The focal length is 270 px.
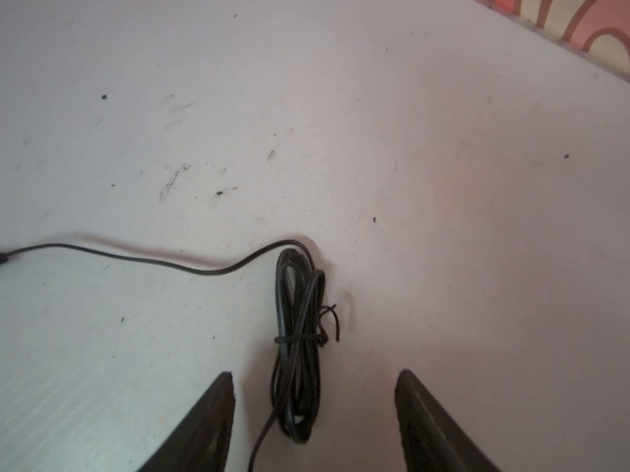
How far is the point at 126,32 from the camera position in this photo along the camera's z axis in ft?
0.55

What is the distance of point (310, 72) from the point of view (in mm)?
155

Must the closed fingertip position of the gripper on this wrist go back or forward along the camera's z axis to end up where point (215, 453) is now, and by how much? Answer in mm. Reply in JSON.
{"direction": "back", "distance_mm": 17}

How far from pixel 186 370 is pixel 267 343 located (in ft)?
0.11

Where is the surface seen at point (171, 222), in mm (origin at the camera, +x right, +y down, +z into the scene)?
(-69, -6, 126)

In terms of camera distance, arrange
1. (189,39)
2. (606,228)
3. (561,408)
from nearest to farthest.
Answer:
(561,408) < (606,228) < (189,39)

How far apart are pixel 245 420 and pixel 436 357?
0.258 feet

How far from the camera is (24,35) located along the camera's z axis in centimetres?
16.6

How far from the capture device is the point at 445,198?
0.426 ft

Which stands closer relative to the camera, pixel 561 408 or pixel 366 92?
pixel 561 408

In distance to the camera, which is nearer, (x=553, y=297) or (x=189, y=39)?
(x=553, y=297)

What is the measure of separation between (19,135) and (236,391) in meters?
0.18

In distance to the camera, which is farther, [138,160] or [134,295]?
[138,160]

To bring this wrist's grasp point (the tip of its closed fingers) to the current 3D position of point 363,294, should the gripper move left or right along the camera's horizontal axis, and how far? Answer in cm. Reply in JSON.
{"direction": "right", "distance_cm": 2.4}

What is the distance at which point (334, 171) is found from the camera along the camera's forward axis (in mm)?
135

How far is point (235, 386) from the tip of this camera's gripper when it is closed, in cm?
3.1

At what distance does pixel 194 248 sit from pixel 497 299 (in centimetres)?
13.7

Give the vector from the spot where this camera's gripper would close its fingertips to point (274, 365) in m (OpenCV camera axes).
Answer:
(-0.014, -0.002, 0.012)

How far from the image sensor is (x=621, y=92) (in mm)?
149

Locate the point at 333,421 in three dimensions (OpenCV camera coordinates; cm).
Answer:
(0.7, 6.6, 10.1)

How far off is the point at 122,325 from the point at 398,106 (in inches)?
6.65

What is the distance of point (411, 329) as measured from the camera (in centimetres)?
11.1

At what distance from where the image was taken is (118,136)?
0.14m

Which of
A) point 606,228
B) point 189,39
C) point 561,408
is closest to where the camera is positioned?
point 561,408

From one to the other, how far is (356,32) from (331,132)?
73 millimetres

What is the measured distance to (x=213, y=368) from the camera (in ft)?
0.35

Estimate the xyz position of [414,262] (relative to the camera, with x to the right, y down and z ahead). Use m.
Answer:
(0.044, 0.011, 0.120)
